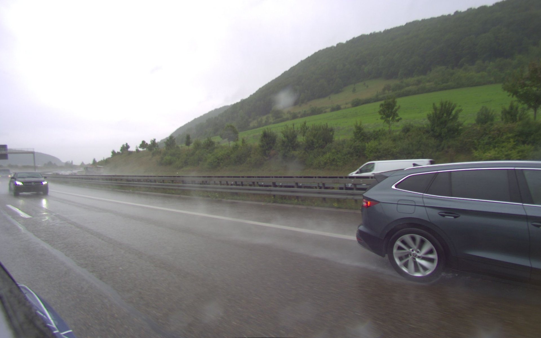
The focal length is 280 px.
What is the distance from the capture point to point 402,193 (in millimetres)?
3954

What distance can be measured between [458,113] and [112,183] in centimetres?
3635

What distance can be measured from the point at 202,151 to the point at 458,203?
6225cm

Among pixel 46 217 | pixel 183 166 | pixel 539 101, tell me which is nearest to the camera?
pixel 46 217

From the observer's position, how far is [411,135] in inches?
1317

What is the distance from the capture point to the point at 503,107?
2912 cm

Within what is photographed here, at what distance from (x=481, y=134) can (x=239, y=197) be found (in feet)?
88.3

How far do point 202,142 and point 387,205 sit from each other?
6285 cm

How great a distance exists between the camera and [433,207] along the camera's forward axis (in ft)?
12.1

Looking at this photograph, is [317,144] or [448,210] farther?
[317,144]

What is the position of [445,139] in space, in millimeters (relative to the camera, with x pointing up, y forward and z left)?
(3024, 30690, -19547)

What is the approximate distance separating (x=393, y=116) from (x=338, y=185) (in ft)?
100

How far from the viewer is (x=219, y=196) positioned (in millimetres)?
15320

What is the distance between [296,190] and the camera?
11.8 metres

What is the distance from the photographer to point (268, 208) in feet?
42.4

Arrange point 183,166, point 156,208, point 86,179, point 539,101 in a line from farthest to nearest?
point 183,166 → point 86,179 → point 539,101 → point 156,208

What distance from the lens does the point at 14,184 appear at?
2154 cm

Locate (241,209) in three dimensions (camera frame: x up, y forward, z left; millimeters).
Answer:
(-2040, 14301, 1272)

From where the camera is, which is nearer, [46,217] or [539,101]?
[46,217]

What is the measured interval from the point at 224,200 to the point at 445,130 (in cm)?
2729

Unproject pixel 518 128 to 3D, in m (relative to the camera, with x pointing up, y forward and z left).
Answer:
(3.46, 25.63, -22.98)

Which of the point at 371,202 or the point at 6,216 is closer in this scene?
the point at 371,202

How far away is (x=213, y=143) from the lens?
217ft
